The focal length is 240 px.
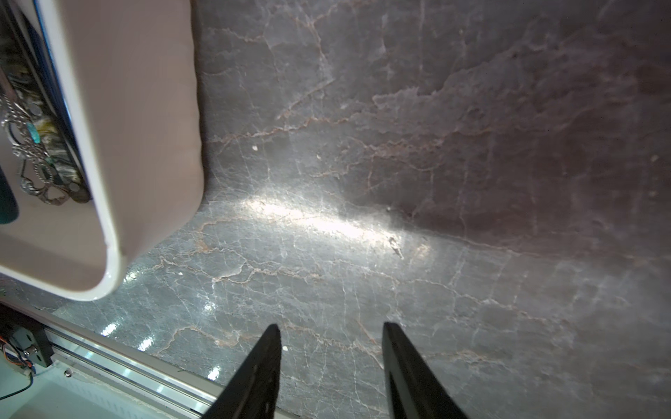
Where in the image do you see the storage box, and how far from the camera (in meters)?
[145,145], 0.100 meters

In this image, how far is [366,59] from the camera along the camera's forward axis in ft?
0.35

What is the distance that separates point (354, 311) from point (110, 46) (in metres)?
0.17

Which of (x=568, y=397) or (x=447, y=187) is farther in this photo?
(x=568, y=397)

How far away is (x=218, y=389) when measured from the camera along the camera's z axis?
23.9 cm

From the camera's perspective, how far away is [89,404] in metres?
0.33

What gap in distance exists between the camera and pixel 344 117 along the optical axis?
4.64 inches

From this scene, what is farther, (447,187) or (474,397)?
(474,397)

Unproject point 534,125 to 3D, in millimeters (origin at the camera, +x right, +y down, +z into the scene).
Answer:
(86, -32, 99)

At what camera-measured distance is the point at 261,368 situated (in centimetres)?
7.4

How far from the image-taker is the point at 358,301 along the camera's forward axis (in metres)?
0.15

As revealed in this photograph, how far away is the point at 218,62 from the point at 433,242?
14.6 cm

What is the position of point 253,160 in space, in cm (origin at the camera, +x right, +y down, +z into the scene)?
(-4.6, -2.6, 13.9)

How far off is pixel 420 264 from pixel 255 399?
100 millimetres

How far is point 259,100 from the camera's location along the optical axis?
12.6cm

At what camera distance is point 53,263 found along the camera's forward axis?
0.418ft

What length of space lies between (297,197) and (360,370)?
131mm

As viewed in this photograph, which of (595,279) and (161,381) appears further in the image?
(161,381)
